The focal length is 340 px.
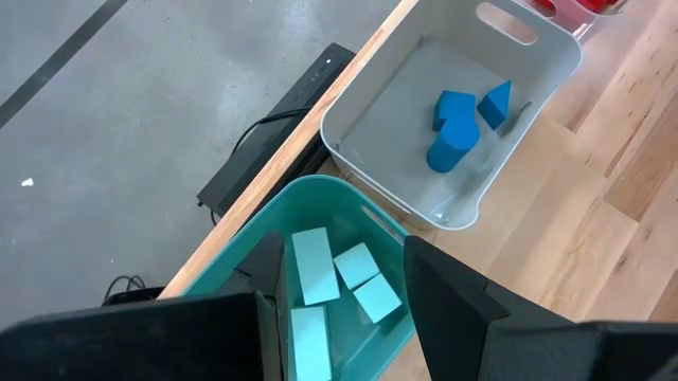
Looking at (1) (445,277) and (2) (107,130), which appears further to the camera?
(2) (107,130)

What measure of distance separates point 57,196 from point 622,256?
157.0cm

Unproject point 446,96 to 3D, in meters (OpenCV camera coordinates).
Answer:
(0.096, -0.089, 0.314)

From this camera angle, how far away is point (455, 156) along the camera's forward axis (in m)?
0.286

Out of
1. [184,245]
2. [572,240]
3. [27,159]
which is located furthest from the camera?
[27,159]

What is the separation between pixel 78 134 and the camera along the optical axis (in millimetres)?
1263

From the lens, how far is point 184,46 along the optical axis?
51.93 inches

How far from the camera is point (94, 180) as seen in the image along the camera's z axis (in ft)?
4.018

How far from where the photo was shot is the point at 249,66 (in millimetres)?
1290

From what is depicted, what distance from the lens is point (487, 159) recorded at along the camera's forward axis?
0.327 m

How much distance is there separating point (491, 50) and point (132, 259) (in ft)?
4.102

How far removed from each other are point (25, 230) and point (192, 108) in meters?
0.723

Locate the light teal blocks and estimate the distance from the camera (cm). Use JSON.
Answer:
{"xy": [317, 267], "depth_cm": 28.3}

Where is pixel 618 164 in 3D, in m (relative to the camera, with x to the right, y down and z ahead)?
(0.266, -0.028, 0.326)

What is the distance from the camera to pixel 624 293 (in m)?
0.301

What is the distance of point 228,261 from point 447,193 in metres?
0.203

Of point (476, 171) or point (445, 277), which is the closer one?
point (445, 277)

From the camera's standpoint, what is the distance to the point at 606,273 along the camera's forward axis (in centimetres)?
30.6
